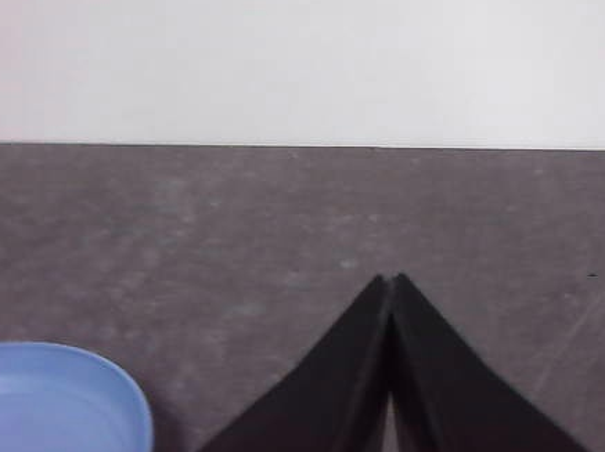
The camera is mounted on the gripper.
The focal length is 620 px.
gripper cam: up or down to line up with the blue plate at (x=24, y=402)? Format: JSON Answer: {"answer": "down"}
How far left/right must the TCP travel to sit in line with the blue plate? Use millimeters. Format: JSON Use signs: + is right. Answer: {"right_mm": -200}
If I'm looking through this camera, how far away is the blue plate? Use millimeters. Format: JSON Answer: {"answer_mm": 344}
